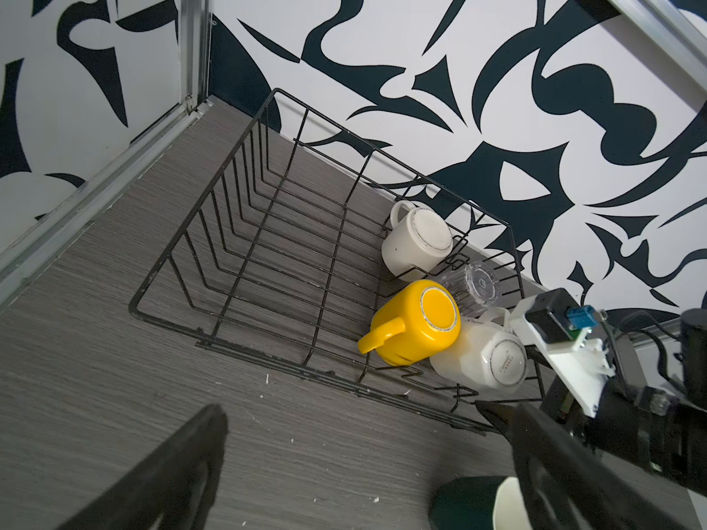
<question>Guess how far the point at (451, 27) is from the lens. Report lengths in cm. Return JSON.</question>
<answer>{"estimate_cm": 40.4}</answer>
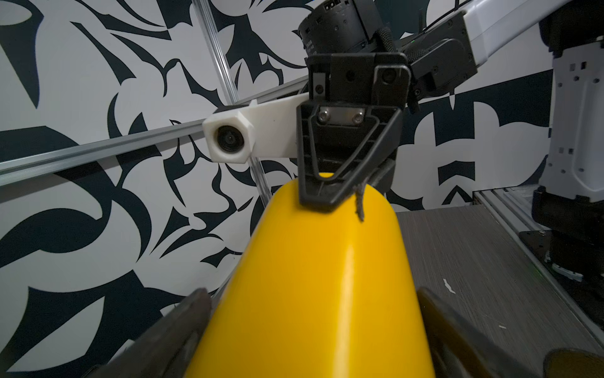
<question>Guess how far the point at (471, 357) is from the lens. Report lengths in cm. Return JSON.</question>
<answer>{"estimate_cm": 6.3}</answer>
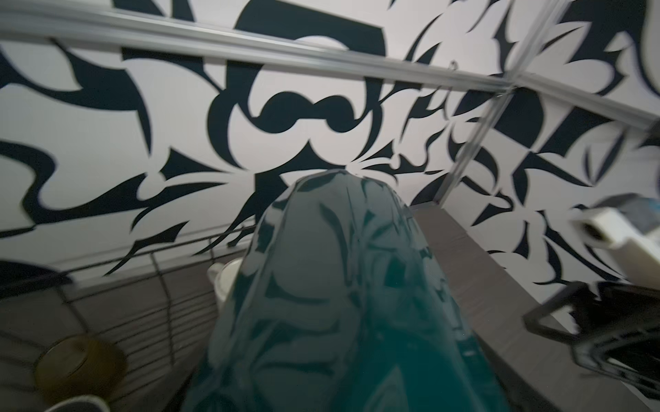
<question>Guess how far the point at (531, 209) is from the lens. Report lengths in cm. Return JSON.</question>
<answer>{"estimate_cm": 69.6}</answer>
